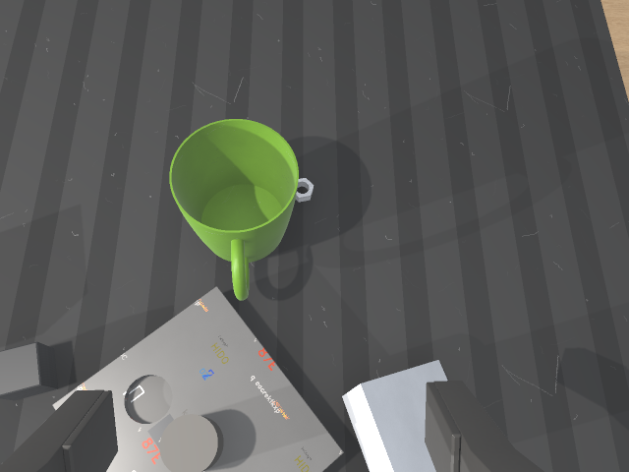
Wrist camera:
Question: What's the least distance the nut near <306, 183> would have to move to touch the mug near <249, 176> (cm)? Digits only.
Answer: 1.3

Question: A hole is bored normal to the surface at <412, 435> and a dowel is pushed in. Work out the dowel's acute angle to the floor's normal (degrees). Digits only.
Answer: 50

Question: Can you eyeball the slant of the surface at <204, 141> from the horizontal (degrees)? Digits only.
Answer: 87

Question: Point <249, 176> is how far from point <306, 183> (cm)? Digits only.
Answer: 5.4

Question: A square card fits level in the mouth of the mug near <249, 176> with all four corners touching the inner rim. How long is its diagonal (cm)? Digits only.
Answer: 9.4

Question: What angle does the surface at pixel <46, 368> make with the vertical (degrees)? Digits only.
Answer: 0

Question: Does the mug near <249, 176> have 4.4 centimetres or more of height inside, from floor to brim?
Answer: yes

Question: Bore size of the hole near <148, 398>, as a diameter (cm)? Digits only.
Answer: 3.6

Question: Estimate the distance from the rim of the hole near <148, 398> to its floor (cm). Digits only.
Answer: 0.9

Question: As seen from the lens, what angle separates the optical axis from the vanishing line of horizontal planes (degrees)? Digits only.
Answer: 68

